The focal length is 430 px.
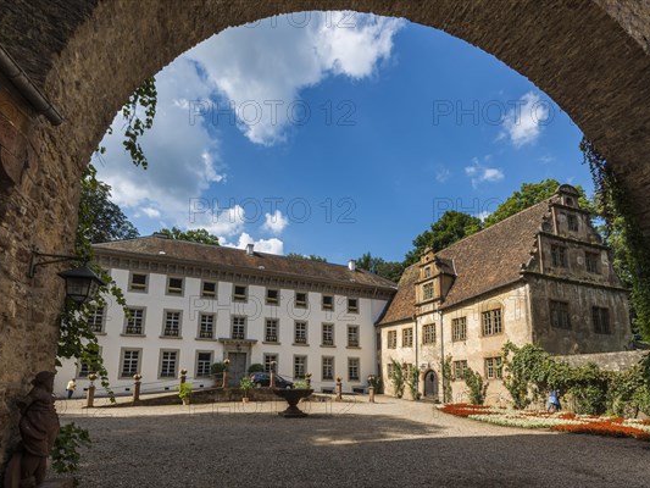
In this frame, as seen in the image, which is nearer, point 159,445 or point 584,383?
point 159,445

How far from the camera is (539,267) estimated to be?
67.9 ft

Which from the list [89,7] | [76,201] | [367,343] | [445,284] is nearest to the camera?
[89,7]

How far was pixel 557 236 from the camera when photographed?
2174cm

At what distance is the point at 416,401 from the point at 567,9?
75.9 ft

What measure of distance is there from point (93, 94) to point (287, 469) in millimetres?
6366

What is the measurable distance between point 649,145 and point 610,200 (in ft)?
4.86

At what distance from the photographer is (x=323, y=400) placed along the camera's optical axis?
2376 cm

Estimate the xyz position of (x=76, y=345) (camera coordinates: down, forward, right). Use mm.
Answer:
(1118, 4640, -2730)

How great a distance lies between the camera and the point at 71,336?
4.61 metres

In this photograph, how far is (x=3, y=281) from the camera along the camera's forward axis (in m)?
3.27

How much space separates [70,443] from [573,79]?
28.3 feet

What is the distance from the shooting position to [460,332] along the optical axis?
24276 millimetres

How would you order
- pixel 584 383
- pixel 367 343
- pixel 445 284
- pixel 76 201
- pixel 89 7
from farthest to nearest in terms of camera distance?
pixel 367 343
pixel 445 284
pixel 584 383
pixel 76 201
pixel 89 7

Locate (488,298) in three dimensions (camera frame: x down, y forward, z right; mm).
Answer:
(2779, 22433, 8329)

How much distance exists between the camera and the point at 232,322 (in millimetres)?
28577

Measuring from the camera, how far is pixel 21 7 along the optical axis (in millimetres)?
3611

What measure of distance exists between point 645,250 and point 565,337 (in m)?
14.0

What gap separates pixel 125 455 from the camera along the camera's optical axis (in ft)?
27.0

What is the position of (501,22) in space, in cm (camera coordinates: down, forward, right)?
(-345, 686, 275)

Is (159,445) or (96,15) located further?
(159,445)

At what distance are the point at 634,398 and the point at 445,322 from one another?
1151cm

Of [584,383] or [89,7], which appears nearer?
[89,7]
